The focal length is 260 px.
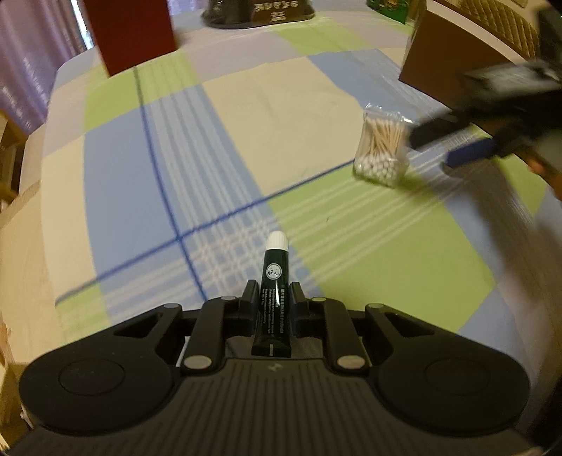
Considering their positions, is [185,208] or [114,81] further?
[114,81]

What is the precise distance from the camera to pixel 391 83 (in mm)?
291

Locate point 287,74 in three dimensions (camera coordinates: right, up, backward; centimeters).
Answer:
(1.4, 17.9, -27.7)

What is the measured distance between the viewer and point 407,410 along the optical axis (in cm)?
3.9

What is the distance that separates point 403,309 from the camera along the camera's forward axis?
0.170 metres

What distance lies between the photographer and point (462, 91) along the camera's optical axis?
251mm

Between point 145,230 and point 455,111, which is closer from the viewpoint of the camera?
point 455,111

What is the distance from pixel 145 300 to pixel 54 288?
95mm

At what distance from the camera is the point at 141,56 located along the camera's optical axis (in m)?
0.276

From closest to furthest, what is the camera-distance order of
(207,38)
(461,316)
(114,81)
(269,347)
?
(269,347) < (461,316) < (114,81) < (207,38)

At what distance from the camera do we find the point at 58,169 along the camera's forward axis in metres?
0.206

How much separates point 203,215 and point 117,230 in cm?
7.4

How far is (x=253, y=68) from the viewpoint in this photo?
28.1cm

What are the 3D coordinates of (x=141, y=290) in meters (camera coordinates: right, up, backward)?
(-0.097, -0.048, -0.167)

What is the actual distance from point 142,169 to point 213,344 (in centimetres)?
19.4

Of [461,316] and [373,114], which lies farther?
[373,114]

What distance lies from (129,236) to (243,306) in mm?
129

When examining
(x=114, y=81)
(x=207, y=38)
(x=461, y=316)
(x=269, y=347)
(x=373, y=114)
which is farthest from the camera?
(x=207, y=38)

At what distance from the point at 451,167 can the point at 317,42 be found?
26.5cm

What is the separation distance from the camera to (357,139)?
238mm

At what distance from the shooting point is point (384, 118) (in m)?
0.237

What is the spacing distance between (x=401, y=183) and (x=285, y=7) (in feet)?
1.181

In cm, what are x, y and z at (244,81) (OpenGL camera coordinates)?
(-3.5, 16.4, -26.8)
